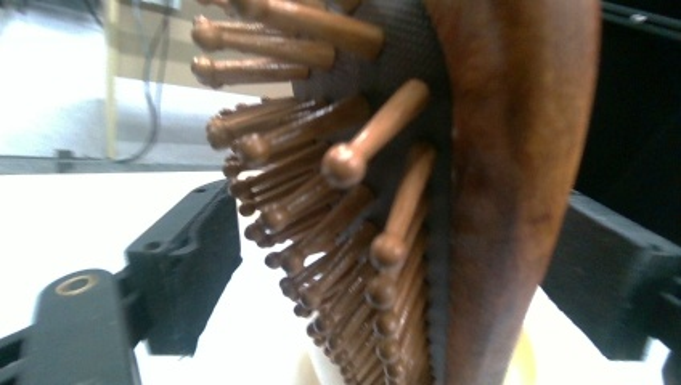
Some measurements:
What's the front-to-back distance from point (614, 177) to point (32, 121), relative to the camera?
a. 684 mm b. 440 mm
b
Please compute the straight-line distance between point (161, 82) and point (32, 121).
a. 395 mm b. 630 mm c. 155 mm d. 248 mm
b
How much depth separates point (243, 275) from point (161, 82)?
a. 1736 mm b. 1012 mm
b
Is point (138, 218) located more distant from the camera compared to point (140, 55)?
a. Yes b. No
b
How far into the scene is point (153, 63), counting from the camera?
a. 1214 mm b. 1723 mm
a
